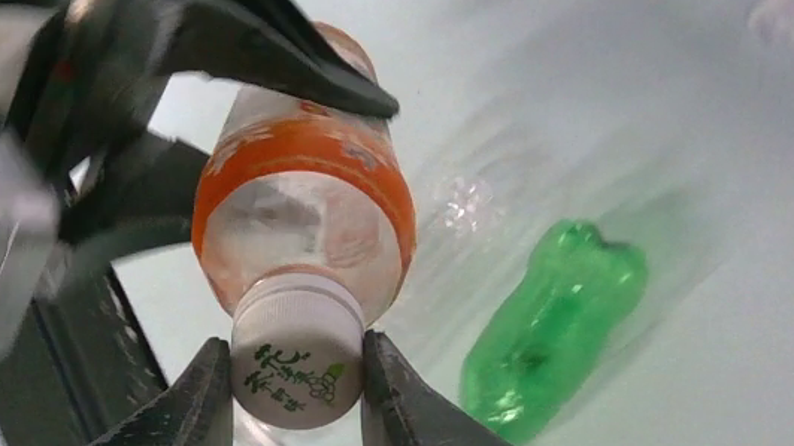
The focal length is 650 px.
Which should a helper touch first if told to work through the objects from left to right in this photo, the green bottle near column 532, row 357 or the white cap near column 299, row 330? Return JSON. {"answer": "the white cap"}
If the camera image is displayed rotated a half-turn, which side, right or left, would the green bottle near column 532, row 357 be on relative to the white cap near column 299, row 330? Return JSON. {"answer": "left"}
